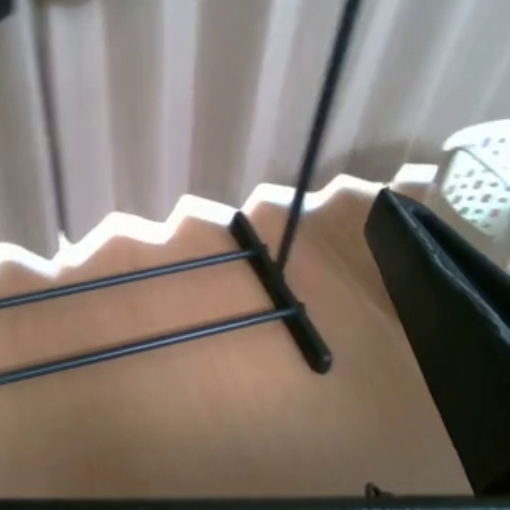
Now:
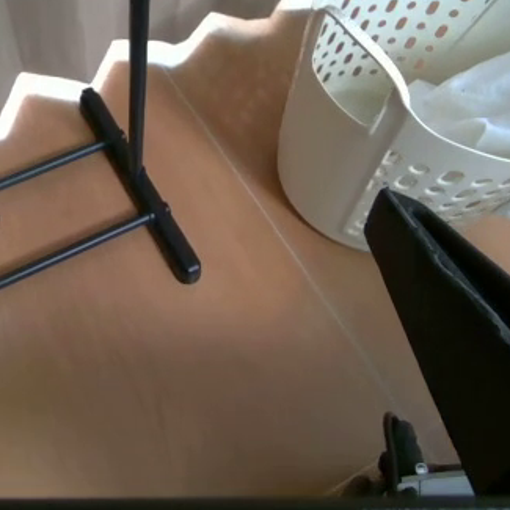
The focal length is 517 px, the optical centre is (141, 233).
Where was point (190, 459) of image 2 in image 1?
out of view
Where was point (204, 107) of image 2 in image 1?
[333, 241]
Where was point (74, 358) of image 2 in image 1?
[215, 417]
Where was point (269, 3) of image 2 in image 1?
[390, 171]
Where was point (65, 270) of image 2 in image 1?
[210, 345]
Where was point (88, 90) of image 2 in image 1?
[239, 212]
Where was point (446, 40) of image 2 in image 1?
out of view
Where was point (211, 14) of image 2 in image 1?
[340, 175]
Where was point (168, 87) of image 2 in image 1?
[302, 222]
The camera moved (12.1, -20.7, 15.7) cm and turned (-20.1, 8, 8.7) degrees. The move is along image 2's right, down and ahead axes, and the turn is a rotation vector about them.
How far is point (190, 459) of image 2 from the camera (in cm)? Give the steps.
Match in image 1: out of view, so can't triangulate
Depth ≈ 71.3 cm
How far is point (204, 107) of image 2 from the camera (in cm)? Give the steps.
Match in image 1: (333, 241)
Lens distortion: small
Without the rotation = (333, 241) rotated by (20.1, -8, -8.7) degrees = (249, 32)
Parallax in y = 32 − 107 = -75 px
Pixels from centre = 32 − 233 = -201 px
Depth = (focal length × move down − pixels from centre × move ahead) ÷ parallax = (517 × (-20.7) − (-201) × 15.7) ÷ (-75) = (-10701.9 − (-3155.7)) ÷ (-75) = -7546.2 ÷ (-75) = 100.6 cm
